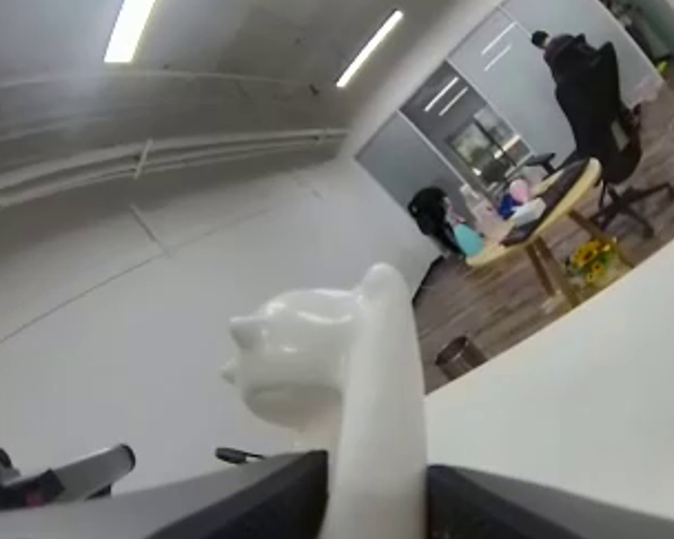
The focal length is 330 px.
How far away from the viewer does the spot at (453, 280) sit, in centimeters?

407.6cm

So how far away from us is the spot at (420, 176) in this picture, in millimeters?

5451mm

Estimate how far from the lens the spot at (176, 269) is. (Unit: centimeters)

273.5cm

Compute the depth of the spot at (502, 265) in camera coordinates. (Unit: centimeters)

311.9cm

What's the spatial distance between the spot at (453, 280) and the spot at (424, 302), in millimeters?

502mm

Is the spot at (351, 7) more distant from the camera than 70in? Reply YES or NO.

YES

